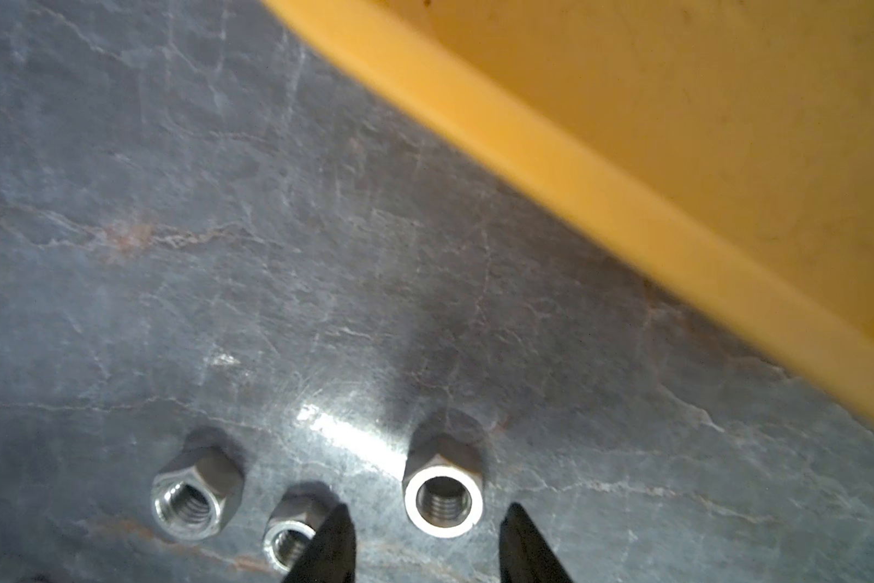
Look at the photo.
left or right: which way does the nut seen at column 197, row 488 go to reach the yellow storage box seen at column 728, row 135?
right
is a 20 mm opening between the fingers too small for the nut?
yep
To be placed on the yellow storage box seen at column 728, row 135, does the nut have to go down or up in the frame?
up
